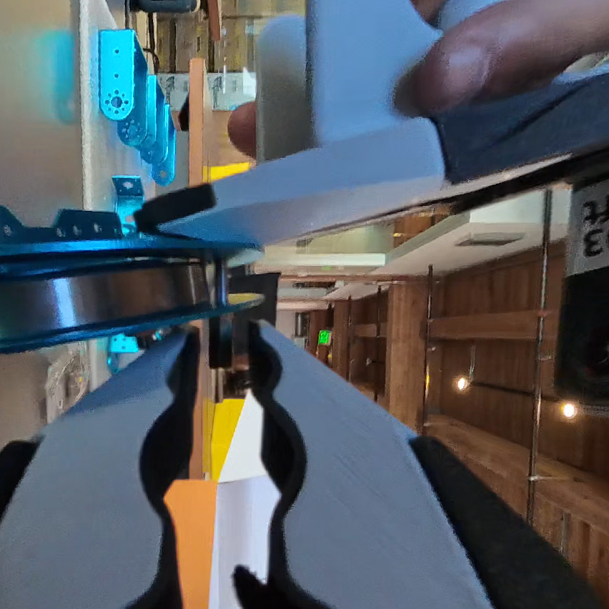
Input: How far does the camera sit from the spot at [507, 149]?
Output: 138 millimetres
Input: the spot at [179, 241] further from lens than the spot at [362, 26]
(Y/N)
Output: N
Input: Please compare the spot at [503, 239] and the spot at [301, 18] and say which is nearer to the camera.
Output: the spot at [301, 18]
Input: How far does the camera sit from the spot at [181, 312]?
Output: 119 millimetres
